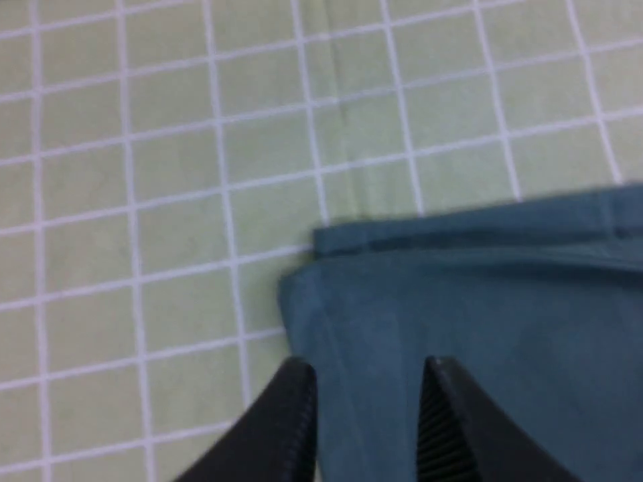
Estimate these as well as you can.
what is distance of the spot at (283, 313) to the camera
29.3 cm.
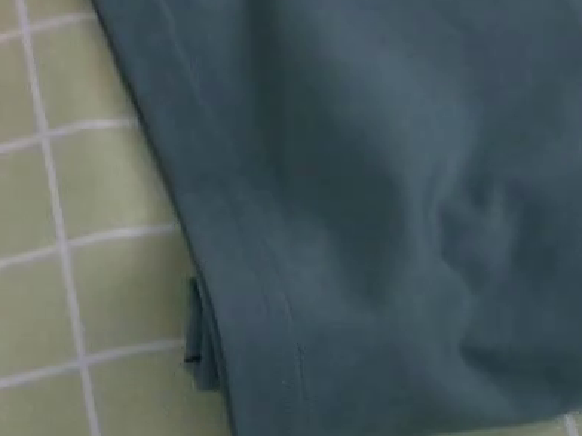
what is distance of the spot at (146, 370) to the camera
42.2 cm.
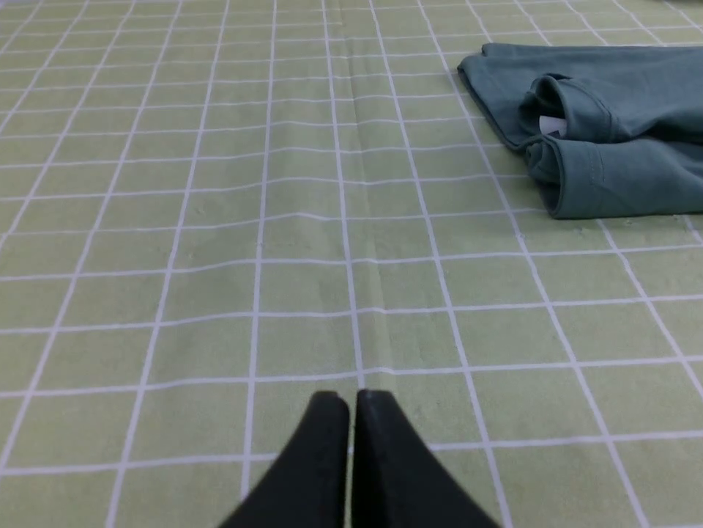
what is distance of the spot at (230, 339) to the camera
30.8 cm.
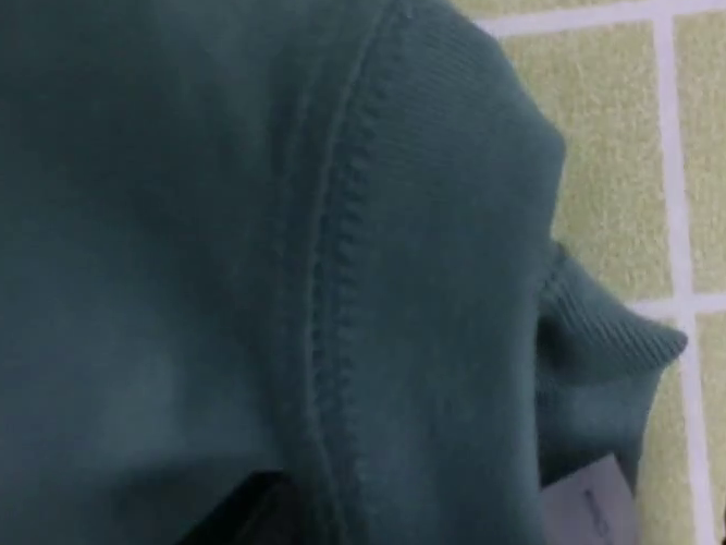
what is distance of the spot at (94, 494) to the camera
13.4 cm.
